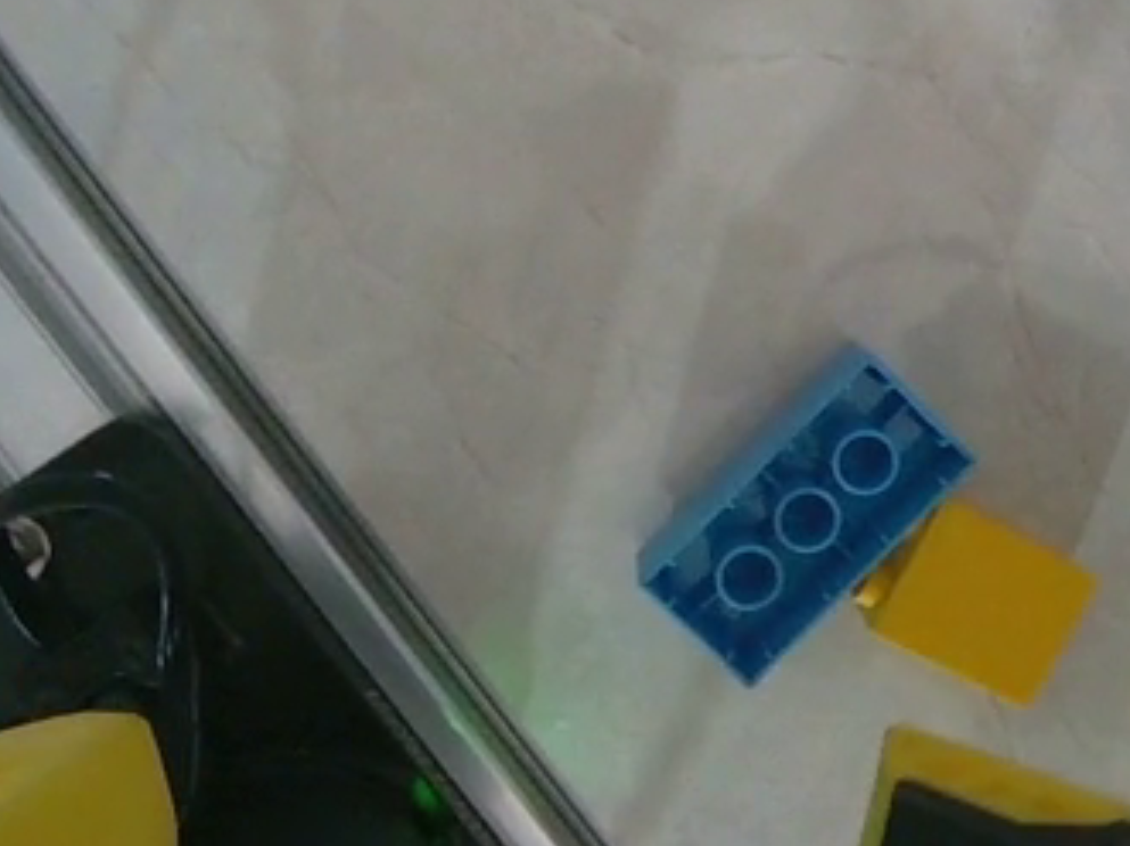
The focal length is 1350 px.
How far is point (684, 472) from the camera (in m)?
0.279
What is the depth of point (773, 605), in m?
0.263
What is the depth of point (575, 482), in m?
0.278
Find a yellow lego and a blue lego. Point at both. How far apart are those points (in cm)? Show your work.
Yellow lego: pixel (981, 598), depth ≈ 27.3 cm
Blue lego: pixel (810, 513), depth ≈ 26.3 cm
Gap across the image ≈ 4.0 cm
Depth gap = 27.3 − 26.3 = 1.0 cm
Total distance = √(gap across the image² + depth gap²) = √(4.0² + 1.0²) = 4.1 cm
